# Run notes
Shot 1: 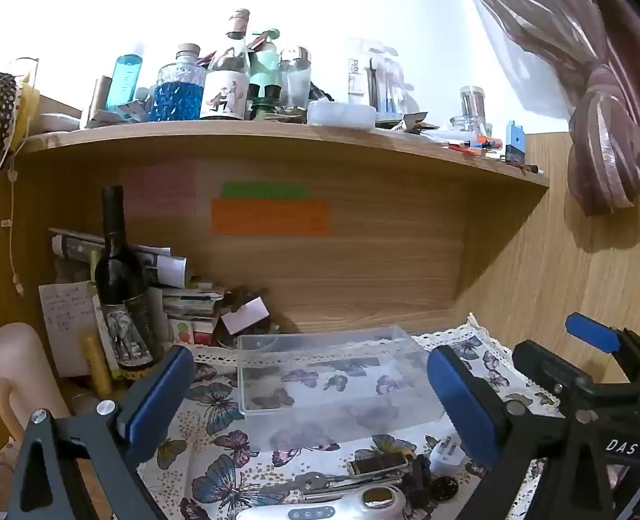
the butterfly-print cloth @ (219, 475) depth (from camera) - 0.21 m.
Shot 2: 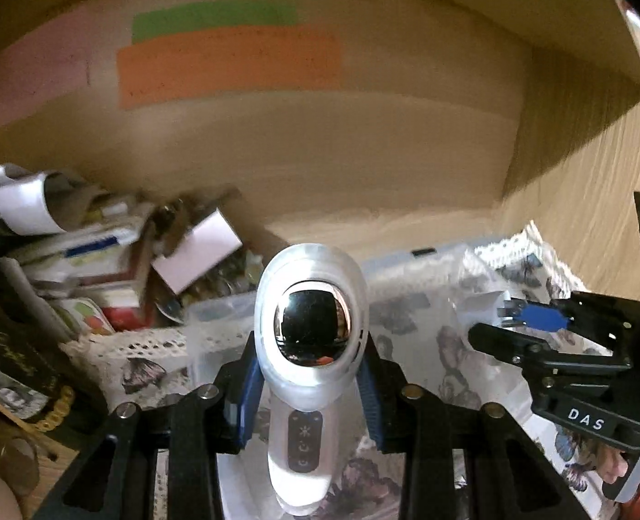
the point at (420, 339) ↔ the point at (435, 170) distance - 0.22 m.
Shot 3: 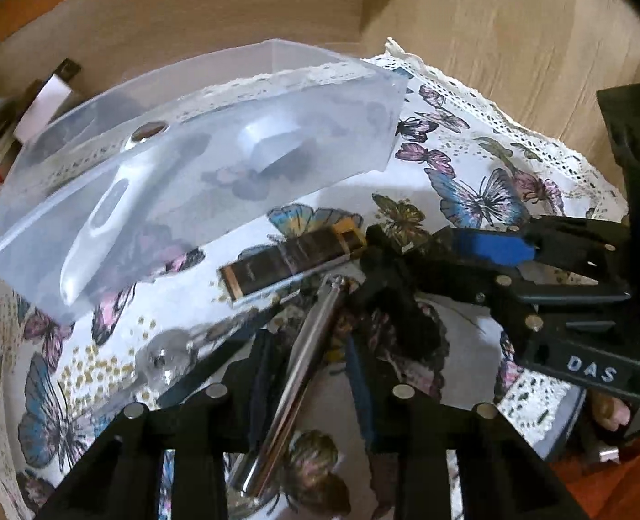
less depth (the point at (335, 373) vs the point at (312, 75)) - The point at (335, 373).
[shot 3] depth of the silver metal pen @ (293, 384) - 0.10 m.
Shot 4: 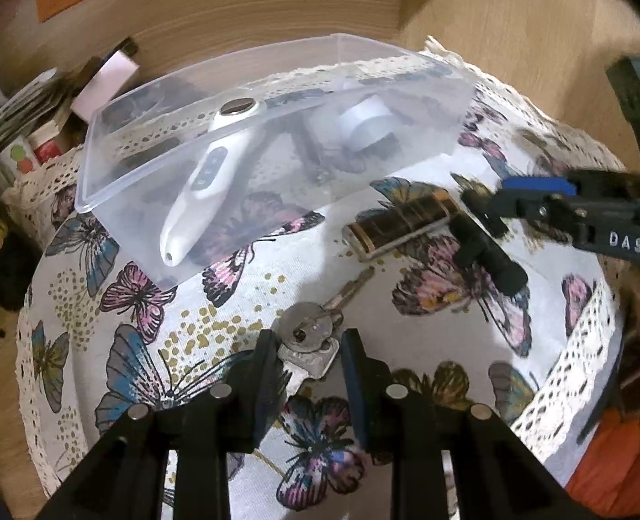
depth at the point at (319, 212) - 0.17 m.
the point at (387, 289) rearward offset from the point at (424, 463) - 0.09 m.
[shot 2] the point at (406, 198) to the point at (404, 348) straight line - 0.19 m.
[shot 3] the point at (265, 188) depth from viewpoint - 0.15 m.
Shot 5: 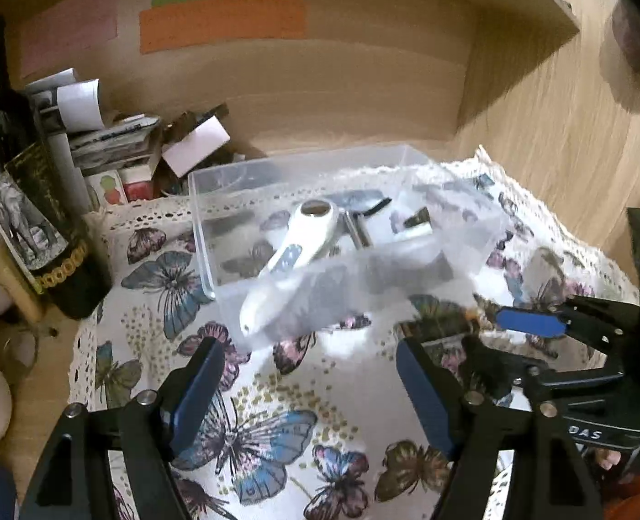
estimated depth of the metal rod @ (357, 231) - 0.30 m.
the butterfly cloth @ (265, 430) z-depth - 0.15 m.
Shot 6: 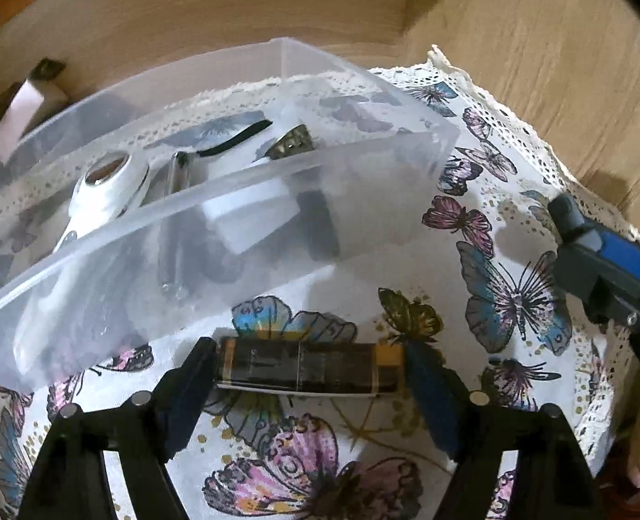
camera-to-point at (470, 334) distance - 0.13 m.
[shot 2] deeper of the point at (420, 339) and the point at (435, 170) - The point at (435, 170).
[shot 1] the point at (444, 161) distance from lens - 0.30 m.
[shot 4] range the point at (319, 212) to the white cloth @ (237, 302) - 0.07 m.
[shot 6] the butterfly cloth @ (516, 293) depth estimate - 0.14 m.
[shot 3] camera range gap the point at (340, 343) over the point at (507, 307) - 0.04 m.
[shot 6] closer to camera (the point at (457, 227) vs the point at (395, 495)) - The point at (395, 495).
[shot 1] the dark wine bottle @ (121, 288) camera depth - 0.26 m.
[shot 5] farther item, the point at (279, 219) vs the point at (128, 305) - The point at (279, 219).
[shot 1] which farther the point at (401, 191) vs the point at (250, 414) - The point at (401, 191).
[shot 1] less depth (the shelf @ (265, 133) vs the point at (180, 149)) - The shelf @ (265, 133).
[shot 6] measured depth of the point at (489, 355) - 0.12 m.
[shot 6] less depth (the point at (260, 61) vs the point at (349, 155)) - The point at (349, 155).
